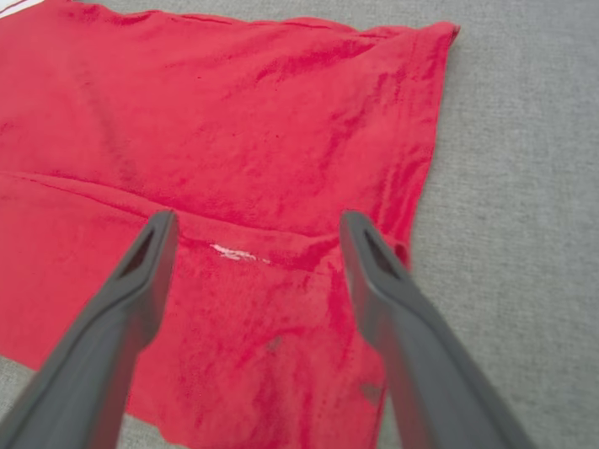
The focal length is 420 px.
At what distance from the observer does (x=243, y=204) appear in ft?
0.629

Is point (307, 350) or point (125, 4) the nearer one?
point (307, 350)

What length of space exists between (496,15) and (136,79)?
21.7cm

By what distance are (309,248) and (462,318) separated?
6.3 centimetres

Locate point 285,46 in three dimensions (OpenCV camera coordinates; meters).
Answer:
(-0.009, -0.104, 0.234)

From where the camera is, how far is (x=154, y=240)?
0.091 m

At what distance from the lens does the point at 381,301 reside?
0.082 m

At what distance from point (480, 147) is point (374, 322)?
0.144 metres

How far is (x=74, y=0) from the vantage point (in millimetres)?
280

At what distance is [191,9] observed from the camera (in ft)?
0.910

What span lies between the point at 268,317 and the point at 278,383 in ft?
0.081

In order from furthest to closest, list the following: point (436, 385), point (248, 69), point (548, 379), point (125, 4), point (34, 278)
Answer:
point (125, 4), point (248, 69), point (34, 278), point (548, 379), point (436, 385)

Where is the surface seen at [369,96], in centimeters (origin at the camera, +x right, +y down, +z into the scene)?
(3.5, -6.5, 20.8)

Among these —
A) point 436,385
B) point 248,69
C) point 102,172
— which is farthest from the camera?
point 248,69

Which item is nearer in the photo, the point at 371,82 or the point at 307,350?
the point at 307,350

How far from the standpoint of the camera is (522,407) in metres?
0.153

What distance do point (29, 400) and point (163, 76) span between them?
221mm

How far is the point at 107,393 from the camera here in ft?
0.209

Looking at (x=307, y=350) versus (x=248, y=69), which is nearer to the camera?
(x=307, y=350)

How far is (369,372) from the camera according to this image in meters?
0.153

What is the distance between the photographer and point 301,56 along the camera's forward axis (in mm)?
230

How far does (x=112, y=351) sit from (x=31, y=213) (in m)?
0.167

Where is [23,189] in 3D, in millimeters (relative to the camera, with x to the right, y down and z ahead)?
(-145, -18, 199)
